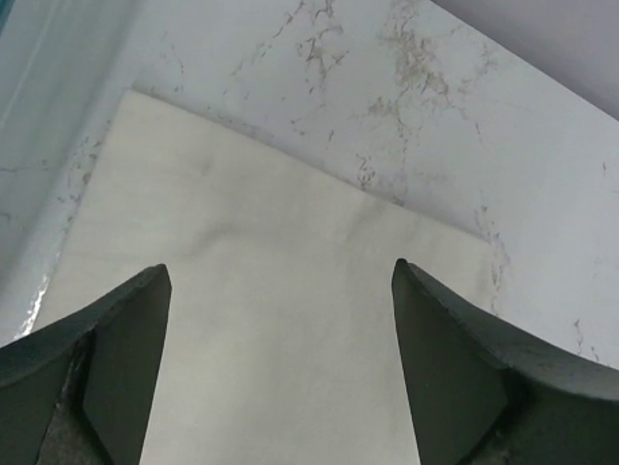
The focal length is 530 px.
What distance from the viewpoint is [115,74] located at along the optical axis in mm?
209

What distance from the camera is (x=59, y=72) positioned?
204mm

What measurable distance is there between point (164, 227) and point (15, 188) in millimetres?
61

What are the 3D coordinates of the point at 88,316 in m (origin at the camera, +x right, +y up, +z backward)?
(-0.044, -0.017, -0.103)

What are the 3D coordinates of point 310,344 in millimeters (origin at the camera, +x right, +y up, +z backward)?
(0, -49, -236)

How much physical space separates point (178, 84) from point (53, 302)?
0.103 meters

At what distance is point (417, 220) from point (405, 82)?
2.45 inches

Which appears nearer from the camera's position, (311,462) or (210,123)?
(210,123)

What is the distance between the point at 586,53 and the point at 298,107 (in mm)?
131

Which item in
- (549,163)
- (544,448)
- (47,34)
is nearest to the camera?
(544,448)

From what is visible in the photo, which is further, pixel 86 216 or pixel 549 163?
pixel 549 163

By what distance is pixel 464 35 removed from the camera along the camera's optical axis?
241 millimetres

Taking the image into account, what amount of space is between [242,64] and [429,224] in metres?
0.110

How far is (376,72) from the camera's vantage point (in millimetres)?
234

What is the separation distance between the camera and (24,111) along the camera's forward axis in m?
0.202

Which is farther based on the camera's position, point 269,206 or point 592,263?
point 592,263

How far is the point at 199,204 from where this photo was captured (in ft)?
0.723

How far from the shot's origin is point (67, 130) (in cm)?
20.6

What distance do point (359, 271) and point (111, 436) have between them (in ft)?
0.500

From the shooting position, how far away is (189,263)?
22.1 centimetres

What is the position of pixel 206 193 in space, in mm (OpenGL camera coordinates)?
(-44, 17, -221)

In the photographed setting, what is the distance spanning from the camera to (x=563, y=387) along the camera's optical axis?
70 mm

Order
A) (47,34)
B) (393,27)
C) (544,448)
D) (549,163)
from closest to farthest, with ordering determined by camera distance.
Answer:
(544,448) < (47,34) < (393,27) < (549,163)
